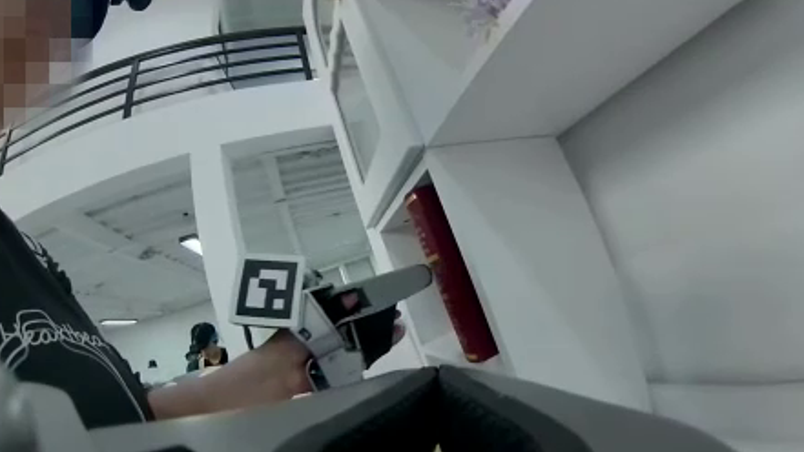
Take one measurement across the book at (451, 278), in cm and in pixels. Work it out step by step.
Real span: about 22.4 cm
Edges: (415, 186), (484, 361)
Apparent span = sqrt((484 - 415)^2 + (361 - 186)^2) = 188 px
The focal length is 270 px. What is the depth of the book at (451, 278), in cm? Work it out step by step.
Depth = focal length * real span / apparent span = 270 * 22.4 / 188 = 32.2 cm
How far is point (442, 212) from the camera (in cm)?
33.0
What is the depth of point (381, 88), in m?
0.307
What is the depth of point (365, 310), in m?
0.243
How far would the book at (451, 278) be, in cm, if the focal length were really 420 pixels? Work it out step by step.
Depth = focal length * real span / apparent span = 420 * 22.4 / 188 = 50.0 cm
